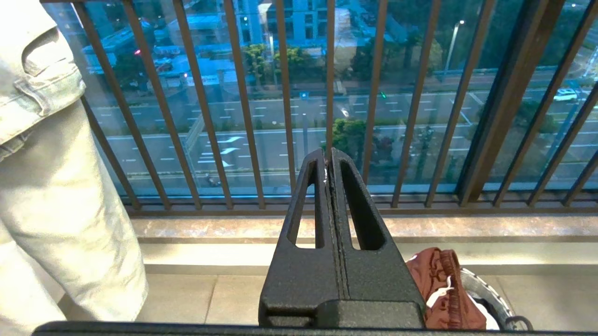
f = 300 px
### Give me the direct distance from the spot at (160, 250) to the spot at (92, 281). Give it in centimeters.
64.8 cm

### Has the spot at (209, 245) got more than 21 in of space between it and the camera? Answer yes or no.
yes

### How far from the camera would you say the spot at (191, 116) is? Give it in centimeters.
97.4 cm

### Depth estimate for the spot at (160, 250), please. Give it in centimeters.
129.5 cm

